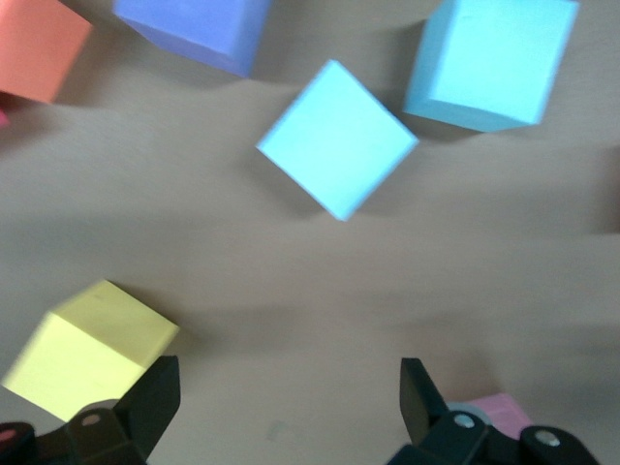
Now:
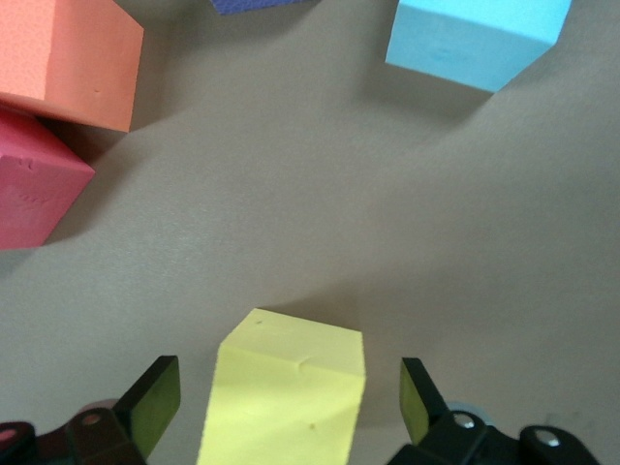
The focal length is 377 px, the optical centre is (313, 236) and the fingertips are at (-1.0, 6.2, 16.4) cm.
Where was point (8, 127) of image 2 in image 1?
out of view
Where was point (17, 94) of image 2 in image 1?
out of view
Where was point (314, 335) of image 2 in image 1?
[134, 320]
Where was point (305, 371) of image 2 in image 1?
[104, 350]
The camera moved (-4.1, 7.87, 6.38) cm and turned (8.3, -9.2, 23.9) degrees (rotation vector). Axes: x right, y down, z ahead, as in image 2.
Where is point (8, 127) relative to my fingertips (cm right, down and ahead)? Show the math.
In image 1: out of view, so can't triangulate
Depth ≈ 18.6 cm
Right of the camera ≈ -15.2 cm
Down from the camera ≈ -5.5 cm
Offset = (right, down, depth) - fingertips = (-15.2, -5.5, 18.6) - (-1.0, 6.2, 16.4) = (-14.2, -11.7, 2.2) cm
Between the fingers? no
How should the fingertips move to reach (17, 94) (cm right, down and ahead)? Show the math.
In image 1: out of view, so can't triangulate
Depth ≈ 15.9 cm
Right of the camera ≈ -12.6 cm
Down from the camera ≈ -6.1 cm
Offset = (right, down, depth) - fingertips = (-12.6, -6.1, 15.9) - (-1.0, 6.2, 16.4) = (-11.6, -12.3, -0.5) cm
Between the fingers? no
